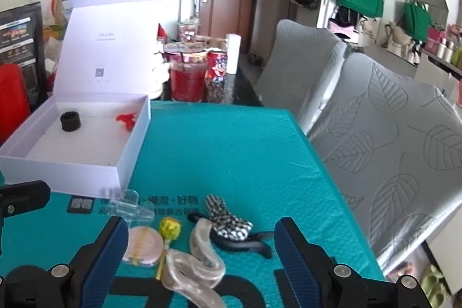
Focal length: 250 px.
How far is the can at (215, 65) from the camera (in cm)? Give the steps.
Actual size ≈ 9.6 cm
Edge pixels: (215, 81), (217, 48)
Size in pixels = sqrt((217 - 215)^2 + (81 - 48)^2) = 33 px
Distance from the camera = focal length * actual size / size in pixels = 250 * 9.6 / 33 = 72.7 cm
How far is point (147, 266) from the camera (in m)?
0.247
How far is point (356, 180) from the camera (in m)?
0.452
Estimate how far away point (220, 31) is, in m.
3.647
